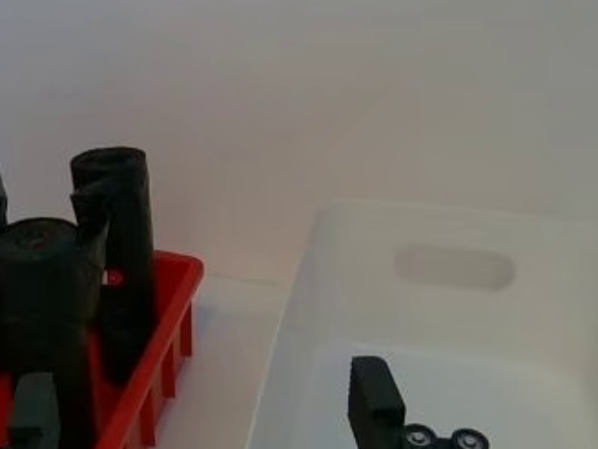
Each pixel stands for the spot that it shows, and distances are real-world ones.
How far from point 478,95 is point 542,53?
0.162 feet

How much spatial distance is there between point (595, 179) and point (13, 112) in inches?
18.08

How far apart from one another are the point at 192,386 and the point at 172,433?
1.85 inches

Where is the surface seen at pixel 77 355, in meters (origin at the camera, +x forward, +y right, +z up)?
(0.355, -0.112, -0.066)

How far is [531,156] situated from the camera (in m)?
0.545

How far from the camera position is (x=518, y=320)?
52.1 cm

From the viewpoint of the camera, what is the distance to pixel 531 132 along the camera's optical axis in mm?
538

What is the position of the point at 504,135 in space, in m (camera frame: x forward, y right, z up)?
(0.542, 0.145, 0.065)

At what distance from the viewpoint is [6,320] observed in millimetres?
336

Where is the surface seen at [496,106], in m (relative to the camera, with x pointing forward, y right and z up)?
(0.533, 0.139, 0.085)

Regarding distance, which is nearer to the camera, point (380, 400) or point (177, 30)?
point (380, 400)

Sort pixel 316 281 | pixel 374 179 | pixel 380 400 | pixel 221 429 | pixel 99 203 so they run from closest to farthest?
pixel 380 400 < pixel 99 203 < pixel 221 429 < pixel 316 281 < pixel 374 179

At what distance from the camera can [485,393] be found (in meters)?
0.510

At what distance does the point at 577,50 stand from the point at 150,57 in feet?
1.001

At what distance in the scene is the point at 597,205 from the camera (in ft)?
1.826

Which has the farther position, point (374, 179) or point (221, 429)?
point (374, 179)

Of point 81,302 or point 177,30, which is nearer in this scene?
point 81,302

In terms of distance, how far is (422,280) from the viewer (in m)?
0.525

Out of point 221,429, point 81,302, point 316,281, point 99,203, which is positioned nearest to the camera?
point 81,302

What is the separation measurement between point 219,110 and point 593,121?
26.7 centimetres

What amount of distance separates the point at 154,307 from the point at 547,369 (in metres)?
0.268

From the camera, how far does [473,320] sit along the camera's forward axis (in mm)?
529

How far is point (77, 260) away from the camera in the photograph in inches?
13.10
